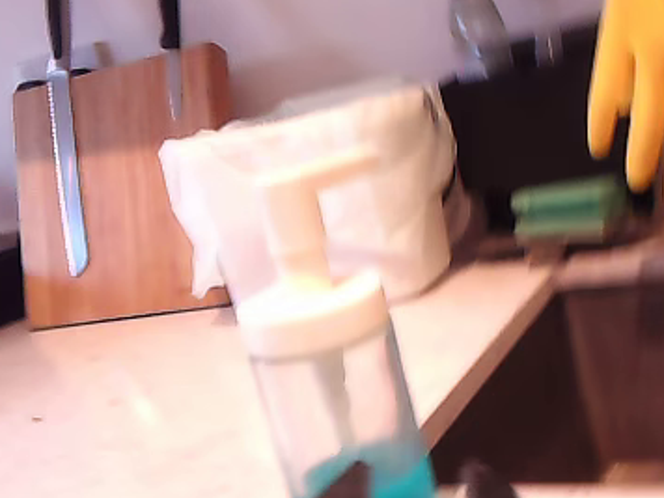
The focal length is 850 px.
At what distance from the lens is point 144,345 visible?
0.807m

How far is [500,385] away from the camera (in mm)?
614

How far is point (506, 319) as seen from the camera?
2.110 feet

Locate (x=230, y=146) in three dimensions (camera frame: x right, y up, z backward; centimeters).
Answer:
(-8.8, 8.9, -75.7)

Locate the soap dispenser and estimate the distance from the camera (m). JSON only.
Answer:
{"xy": [334, 388], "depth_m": 0.320}

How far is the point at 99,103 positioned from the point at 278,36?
0.695 feet

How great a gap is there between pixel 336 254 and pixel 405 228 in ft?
0.216

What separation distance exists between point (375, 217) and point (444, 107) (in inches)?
5.67

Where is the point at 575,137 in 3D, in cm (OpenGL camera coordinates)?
(21.8, 10.1, -75.5)

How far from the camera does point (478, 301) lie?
71.3cm

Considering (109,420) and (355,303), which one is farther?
(109,420)

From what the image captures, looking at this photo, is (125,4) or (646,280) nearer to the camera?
(646,280)

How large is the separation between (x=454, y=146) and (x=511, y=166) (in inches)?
2.29

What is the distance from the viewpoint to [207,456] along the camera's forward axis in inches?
19.99

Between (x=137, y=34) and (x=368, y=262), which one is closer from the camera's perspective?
(x=368, y=262)

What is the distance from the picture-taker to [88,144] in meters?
0.966

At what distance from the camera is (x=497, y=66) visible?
81.4 centimetres

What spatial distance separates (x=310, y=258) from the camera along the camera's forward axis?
0.331 meters
